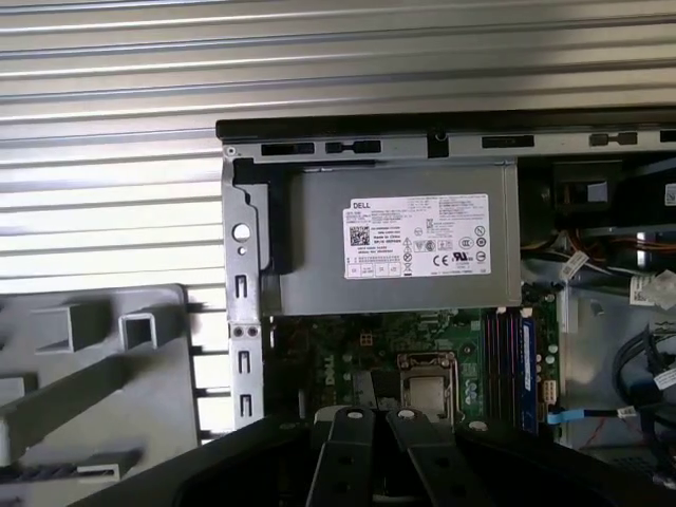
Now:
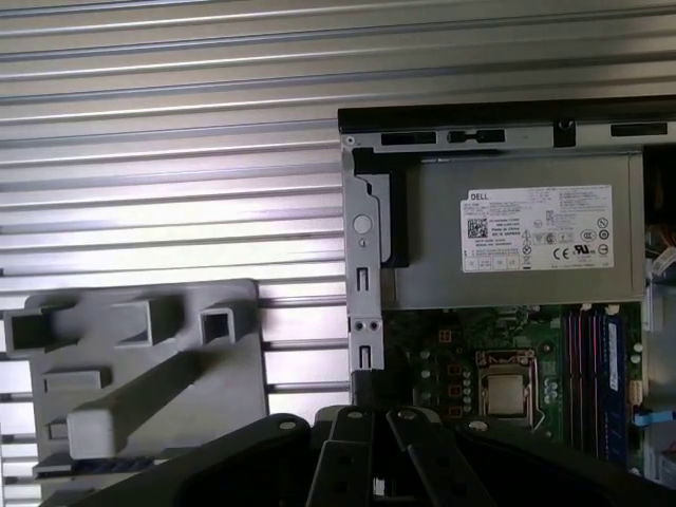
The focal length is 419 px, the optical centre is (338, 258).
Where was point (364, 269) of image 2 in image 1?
[243, 277]
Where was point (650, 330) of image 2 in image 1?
[566, 331]
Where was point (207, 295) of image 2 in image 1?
[135, 300]
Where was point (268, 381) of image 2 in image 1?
[197, 385]
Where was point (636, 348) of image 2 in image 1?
[550, 349]
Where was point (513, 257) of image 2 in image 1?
[395, 264]
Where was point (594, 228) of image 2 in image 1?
[471, 236]
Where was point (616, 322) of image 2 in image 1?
[529, 325]
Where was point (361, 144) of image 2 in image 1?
[242, 154]
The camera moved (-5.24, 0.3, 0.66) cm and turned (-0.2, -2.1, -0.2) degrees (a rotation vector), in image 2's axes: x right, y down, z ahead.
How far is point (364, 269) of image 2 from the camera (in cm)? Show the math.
Match in image 1: (243, 277)
Lens distortion: small
With the camera's turn undone = (243, 277) rotated by (0.2, 2.1, 0.2) degrees = (259, 275)
Parallax in x = 259 - 364 = -105 px
Pixels from centre = 259 - 338 = -79 px
Depth = (focal length * move right - pixels from centre * move ahead) / parallax = (419 * (-5.24) - (-79) * 0.66) / (-105) = (-2195.56 - (-52.14)) / (-105) = -2143.42 / (-105) = 20.4 cm
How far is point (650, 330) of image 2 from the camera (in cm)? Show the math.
Match in image 1: (566, 331)
Lens distortion: small
With the camera's turn undone = (566, 331) rotated by (0.2, 2.1, 0.2) degrees = (586, 332)
Parallax in x = 586 - 650 = -64 px
Pixels from centre = 586 - 338 = 248 px
Depth = (focal length * move right - pixels from centre * move ahead) / parallax = (419 * (-5.24) - 248 * 0.66) / (-64) = (-2195.56 - 163.68) / (-64) = -2359.24 / (-64) = 36.9 cm
